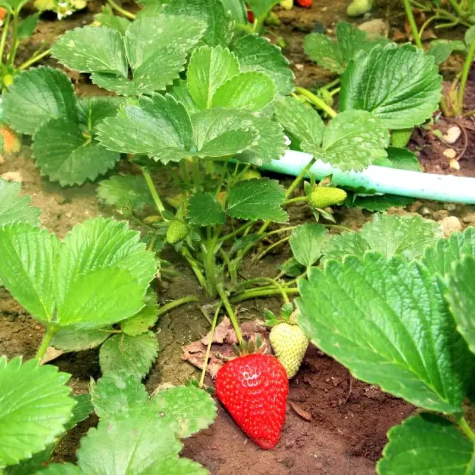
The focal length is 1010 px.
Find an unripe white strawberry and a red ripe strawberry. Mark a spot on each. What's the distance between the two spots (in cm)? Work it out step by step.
Unripe white strawberry: at (288, 346), depth ≈ 48.1 cm
Red ripe strawberry: at (255, 396), depth ≈ 45.7 cm
Gap in the image plane ≈ 2.6 cm
Depth gap = 48.1 - 45.7 = 2.4 cm
Straight-line distance = √(gap in the image plane² + depth gap²) = √(2.6² + 2.4²) = 3.5 cm
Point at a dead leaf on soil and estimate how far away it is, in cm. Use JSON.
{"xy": [223, 345], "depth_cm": 51.2}
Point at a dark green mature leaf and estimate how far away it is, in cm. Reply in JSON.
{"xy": [388, 328], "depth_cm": 38.1}
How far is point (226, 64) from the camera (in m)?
0.494
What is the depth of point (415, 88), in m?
0.572
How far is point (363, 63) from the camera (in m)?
0.570
